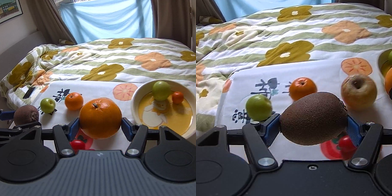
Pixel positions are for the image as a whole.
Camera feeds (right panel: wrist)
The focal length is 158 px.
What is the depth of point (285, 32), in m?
0.958
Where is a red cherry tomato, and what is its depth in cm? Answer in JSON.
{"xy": [346, 144], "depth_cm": 24.1}
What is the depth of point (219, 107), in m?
0.315
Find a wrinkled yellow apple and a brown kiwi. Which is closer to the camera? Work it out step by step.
Wrinkled yellow apple: at (358, 91), depth: about 27.6 cm
Brown kiwi: at (313, 120), depth: about 12.4 cm
Depths: 12.4 < 27.6
Closer to the camera: brown kiwi
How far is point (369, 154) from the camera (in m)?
0.066
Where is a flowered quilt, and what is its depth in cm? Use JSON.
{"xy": [294, 35], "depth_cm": 89.8}
